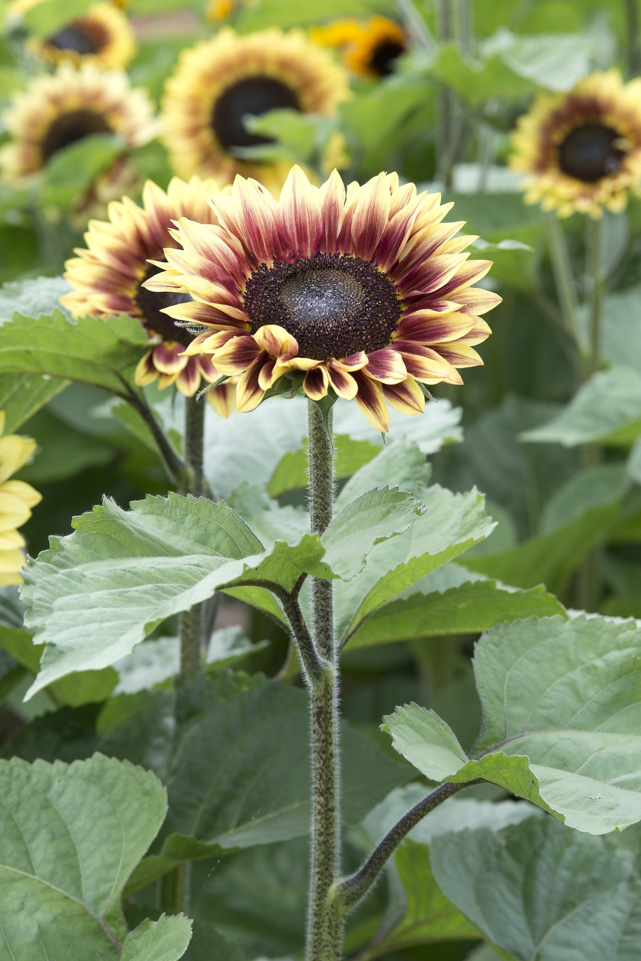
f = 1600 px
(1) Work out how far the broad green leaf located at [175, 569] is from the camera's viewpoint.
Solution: 63.8 cm.
